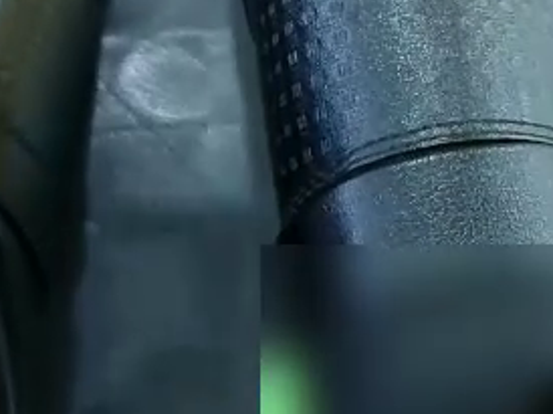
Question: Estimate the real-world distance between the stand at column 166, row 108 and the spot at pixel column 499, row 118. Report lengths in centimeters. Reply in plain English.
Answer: It's about 16.9cm.

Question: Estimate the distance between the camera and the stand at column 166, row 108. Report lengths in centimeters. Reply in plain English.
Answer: The depth is 26.3cm.

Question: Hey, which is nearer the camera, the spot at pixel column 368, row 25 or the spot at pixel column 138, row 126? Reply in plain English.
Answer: The closer one is the spot at pixel column 368, row 25.

